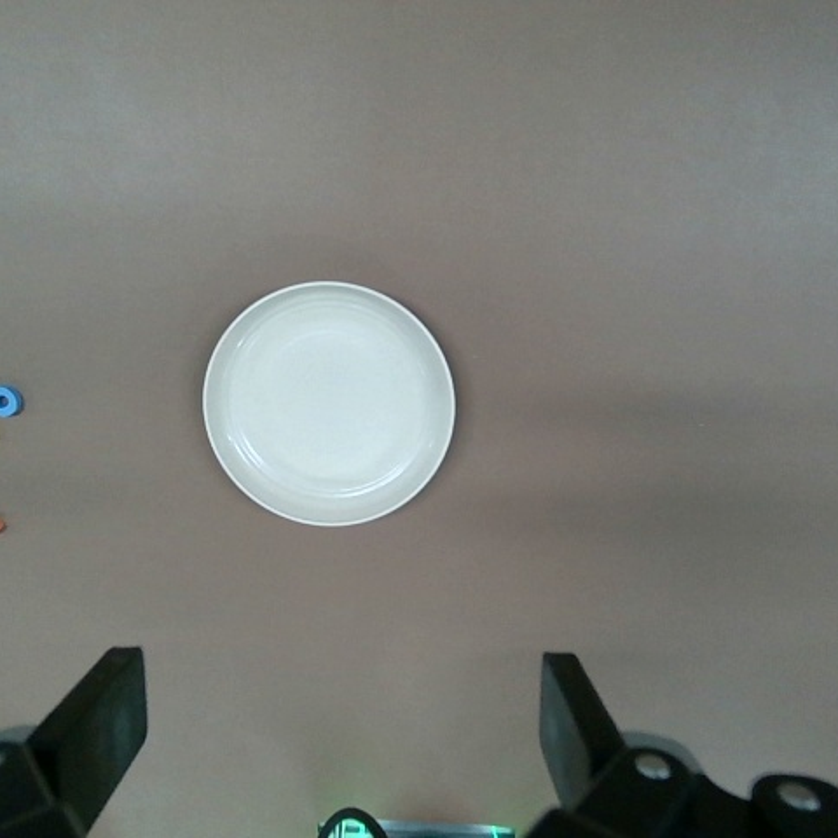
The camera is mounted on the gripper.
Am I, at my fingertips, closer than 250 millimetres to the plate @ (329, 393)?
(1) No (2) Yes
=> 1
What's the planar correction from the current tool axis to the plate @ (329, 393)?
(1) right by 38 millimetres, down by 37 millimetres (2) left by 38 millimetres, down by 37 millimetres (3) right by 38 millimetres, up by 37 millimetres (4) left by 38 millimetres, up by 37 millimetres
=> 4
